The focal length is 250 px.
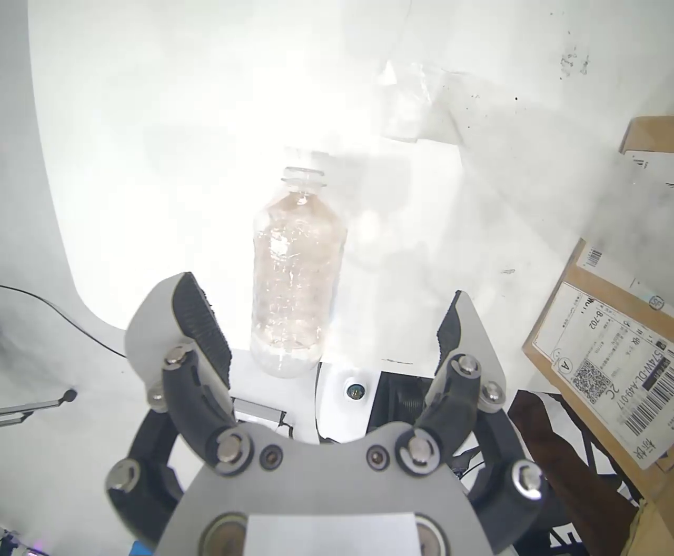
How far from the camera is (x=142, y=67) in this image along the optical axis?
167 millimetres

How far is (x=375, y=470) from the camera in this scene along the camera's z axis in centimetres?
5.5

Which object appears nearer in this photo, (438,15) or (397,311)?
(438,15)

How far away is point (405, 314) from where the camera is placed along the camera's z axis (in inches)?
10.14

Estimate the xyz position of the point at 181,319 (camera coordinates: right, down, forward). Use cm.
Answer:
(-5.4, 1.5, 9.2)

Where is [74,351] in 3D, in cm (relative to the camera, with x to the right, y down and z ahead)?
(-118.0, 33.3, 109.1)

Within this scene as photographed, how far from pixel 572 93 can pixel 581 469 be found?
3.683 ft

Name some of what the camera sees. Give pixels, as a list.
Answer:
- clear plastic bottle [296, 296]

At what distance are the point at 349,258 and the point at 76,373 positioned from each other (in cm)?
164.3

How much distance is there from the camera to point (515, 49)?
0.516ft

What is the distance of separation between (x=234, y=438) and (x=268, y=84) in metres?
0.211

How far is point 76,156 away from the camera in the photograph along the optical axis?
19.4 cm

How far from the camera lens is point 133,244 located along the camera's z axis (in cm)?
22.9

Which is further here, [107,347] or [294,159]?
[107,347]

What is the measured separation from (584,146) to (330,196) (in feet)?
0.676

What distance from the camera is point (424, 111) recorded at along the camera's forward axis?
178 millimetres

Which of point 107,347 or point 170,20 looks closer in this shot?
point 170,20

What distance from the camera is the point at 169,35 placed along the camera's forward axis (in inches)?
6.22
